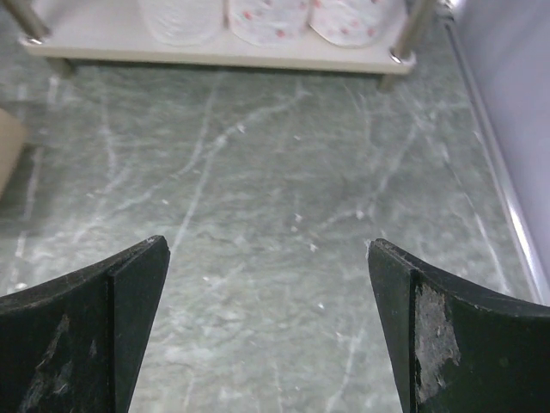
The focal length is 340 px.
Question: Would a 60 cm advance of the TCP along its approach vector fall short of the white paper towel roll located at column 262, row 21? Answer yes or no.
Answer: no

Question: Where does the white paper towel roll located at column 262, row 21 sit laterally compared with the fingertips?
Answer: 2.0 cm left

